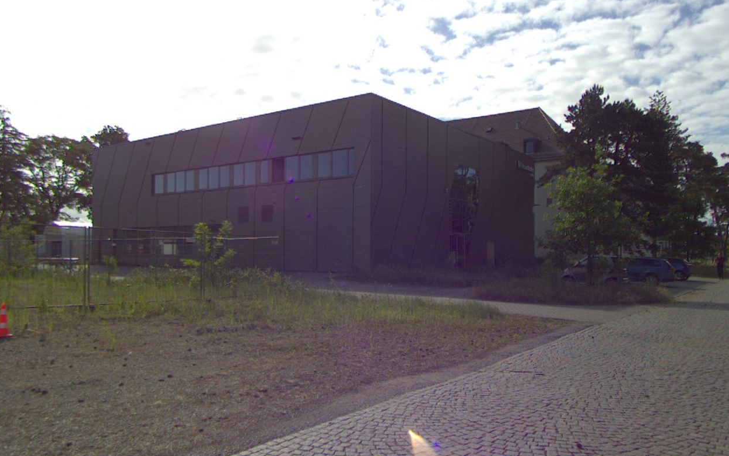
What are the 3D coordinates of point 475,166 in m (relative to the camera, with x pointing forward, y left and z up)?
(44.98, -8.41, 4.53)

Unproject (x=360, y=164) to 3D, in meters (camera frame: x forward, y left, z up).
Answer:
(33.09, 0.28, 3.45)

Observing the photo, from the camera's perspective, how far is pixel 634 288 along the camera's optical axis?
20.2 m

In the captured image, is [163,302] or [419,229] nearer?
[163,302]

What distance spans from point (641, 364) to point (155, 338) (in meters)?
6.93

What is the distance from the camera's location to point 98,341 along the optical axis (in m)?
8.42

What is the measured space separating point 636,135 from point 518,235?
16.6m

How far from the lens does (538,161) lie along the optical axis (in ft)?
221

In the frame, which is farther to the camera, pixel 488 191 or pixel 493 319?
pixel 488 191

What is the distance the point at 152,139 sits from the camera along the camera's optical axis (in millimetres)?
44458

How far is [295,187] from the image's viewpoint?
35.8 m

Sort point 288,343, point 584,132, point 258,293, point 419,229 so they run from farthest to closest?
1. point 584,132
2. point 419,229
3. point 258,293
4. point 288,343

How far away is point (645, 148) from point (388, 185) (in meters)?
35.2

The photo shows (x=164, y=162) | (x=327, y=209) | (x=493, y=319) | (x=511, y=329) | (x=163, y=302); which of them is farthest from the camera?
(x=164, y=162)

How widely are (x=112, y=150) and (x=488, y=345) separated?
46.0 meters

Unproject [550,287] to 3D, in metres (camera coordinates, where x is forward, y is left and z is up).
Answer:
(19.38, -6.11, -1.89)

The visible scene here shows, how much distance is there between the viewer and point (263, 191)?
123 feet

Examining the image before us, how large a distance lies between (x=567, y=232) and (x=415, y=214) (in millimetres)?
14790

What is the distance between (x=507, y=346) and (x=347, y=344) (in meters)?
2.47

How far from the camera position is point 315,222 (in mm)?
34937

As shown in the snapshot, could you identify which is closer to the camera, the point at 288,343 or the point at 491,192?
the point at 288,343

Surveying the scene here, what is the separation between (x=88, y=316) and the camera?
11177 mm

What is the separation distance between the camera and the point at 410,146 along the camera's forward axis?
36.7 metres
